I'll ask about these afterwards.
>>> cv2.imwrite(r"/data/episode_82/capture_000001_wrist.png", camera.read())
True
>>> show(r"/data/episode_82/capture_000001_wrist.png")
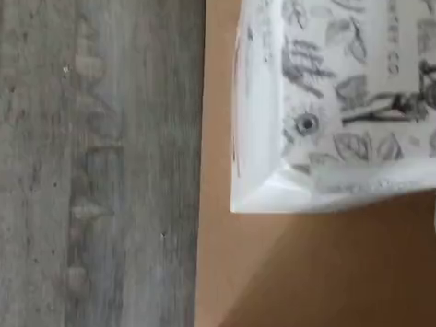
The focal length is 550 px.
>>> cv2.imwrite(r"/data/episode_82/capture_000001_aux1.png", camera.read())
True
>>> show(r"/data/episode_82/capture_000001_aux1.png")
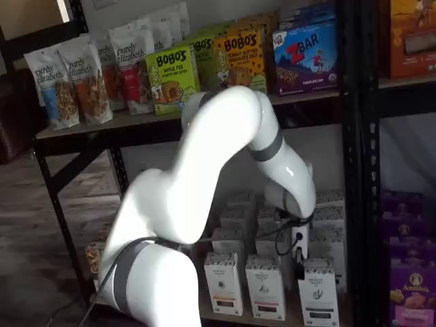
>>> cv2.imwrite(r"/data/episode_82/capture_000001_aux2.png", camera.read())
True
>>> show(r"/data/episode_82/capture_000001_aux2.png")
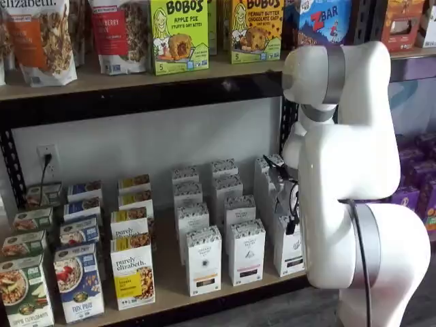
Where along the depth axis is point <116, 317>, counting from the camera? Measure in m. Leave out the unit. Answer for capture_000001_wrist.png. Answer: 0.394
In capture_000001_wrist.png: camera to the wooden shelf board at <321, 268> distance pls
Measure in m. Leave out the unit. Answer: 0.338
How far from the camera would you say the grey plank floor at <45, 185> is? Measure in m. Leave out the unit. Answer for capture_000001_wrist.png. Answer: 0.405
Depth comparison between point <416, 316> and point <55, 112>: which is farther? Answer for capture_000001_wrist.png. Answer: point <55, 112>
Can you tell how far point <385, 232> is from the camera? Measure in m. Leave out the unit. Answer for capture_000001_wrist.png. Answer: 0.344
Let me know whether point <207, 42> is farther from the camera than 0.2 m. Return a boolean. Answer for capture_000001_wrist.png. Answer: True
